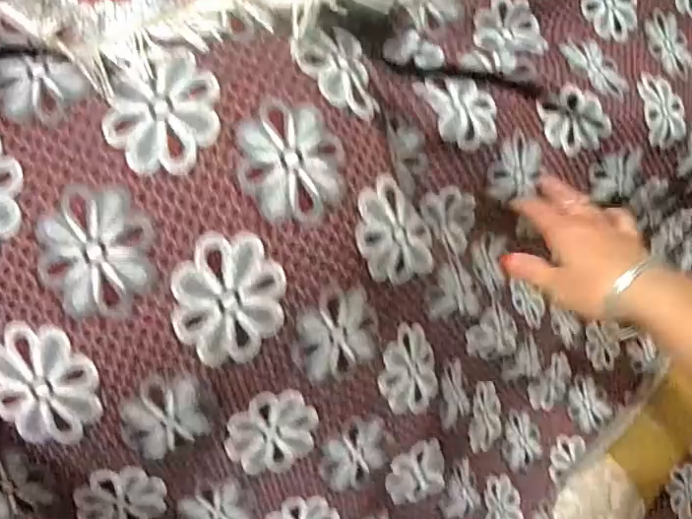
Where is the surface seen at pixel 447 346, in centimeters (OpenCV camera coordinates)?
(10.3, 8.8, 60.4)

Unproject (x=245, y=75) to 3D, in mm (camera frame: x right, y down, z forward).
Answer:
(-71, -129, 403)

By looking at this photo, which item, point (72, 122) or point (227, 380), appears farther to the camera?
point (227, 380)

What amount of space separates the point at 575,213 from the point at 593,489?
17.20 inches

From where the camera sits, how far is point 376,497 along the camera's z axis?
0.579 meters

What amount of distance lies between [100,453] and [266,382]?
0.457 ft

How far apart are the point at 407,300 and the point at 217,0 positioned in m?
0.290

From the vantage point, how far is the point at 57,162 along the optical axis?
1.187ft

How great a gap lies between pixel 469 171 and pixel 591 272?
0.658 ft

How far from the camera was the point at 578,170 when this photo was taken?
23.79 inches

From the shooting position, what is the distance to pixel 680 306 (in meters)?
0.310

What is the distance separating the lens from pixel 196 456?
464mm

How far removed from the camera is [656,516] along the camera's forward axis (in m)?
0.735

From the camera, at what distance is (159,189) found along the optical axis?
377 millimetres

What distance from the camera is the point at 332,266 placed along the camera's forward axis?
42.9 centimetres

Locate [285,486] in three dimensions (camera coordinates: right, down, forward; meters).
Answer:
(-0.058, 0.202, 0.519)

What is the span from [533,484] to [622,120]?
1.608 feet

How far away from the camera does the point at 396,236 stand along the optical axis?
462mm

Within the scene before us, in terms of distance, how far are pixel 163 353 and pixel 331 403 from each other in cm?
15.8
